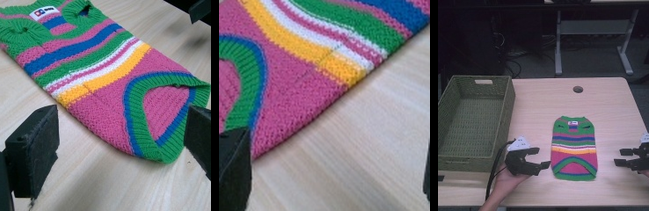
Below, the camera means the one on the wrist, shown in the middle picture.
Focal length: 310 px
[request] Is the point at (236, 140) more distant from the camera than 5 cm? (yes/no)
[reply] yes
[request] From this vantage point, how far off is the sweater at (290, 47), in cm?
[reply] approximately 21.4 cm
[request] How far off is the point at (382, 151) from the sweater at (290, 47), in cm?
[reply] approximately 9.9 cm
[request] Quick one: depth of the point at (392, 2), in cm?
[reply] approximately 19.8 cm
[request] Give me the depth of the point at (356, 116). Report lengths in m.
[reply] approximately 0.174 m
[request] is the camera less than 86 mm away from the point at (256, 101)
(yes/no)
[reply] no
